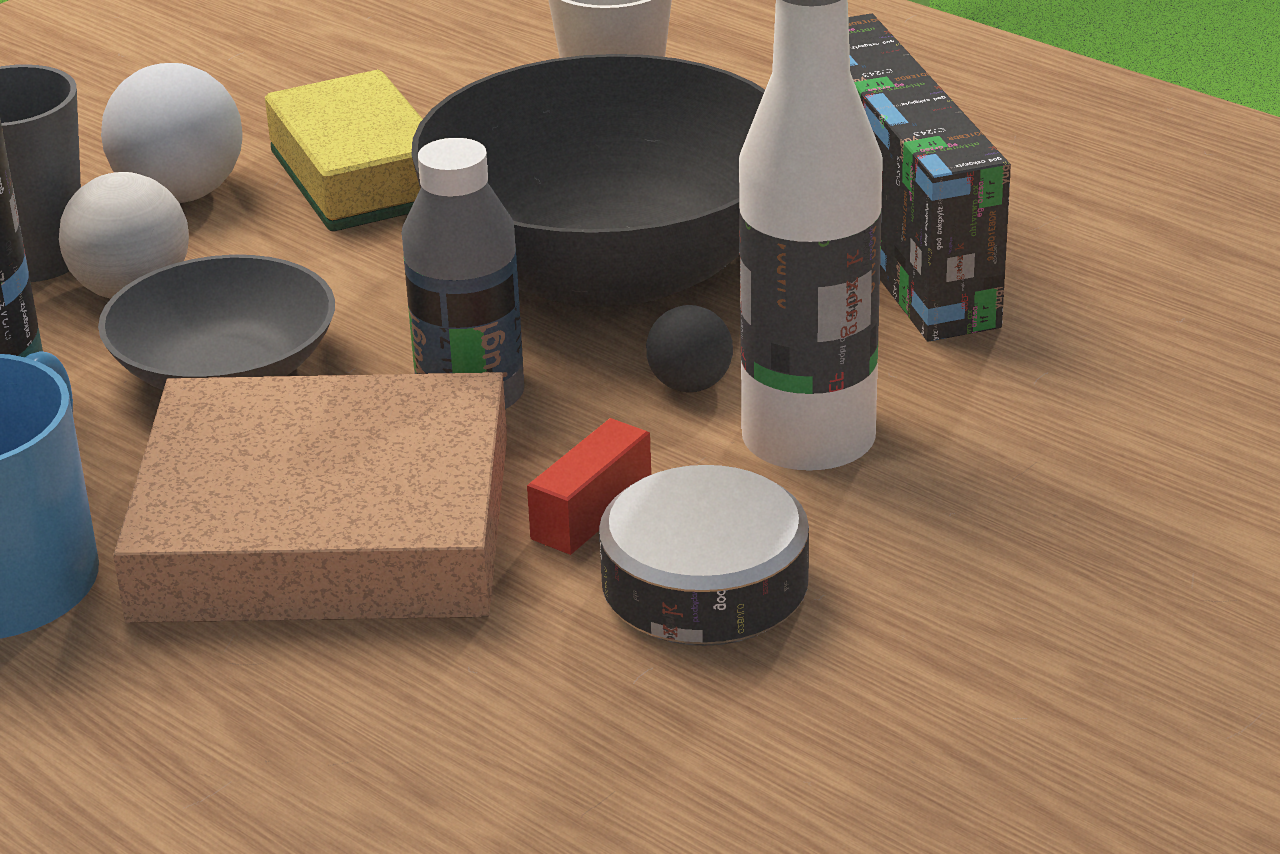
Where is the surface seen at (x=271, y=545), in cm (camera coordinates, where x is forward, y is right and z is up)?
(105.1, -14.8, -4.8)

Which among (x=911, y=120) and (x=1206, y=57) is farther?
(x=1206, y=57)

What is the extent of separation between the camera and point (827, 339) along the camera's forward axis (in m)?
1.110

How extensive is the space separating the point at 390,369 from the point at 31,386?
0.195 metres

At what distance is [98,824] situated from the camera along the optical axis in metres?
0.968

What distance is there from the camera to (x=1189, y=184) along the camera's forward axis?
135.2 centimetres

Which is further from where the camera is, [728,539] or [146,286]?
[146,286]

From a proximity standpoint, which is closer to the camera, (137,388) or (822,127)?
(822,127)

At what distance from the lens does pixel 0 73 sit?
1.298m

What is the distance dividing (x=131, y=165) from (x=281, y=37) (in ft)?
0.757

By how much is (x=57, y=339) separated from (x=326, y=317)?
0.473ft

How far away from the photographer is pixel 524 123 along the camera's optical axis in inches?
52.75

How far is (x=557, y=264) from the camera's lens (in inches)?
47.40

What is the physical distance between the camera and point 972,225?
120.3cm

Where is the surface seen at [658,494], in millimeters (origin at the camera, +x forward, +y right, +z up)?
(1074, 8, -28)

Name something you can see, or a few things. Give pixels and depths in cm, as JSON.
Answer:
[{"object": "bottle", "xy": [462, 269], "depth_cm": 114.6}]

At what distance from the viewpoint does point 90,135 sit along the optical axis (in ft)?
4.713
